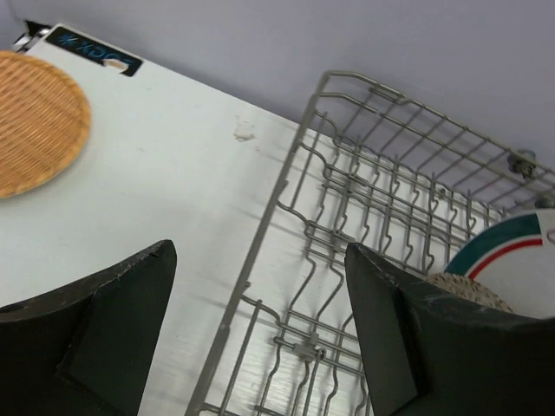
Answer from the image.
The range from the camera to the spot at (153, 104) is 404 millimeters.
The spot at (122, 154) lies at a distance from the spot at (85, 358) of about 322 millimeters.
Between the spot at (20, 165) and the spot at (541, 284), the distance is 476 millimeters.
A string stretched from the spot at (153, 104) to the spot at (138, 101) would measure 18 millimeters.
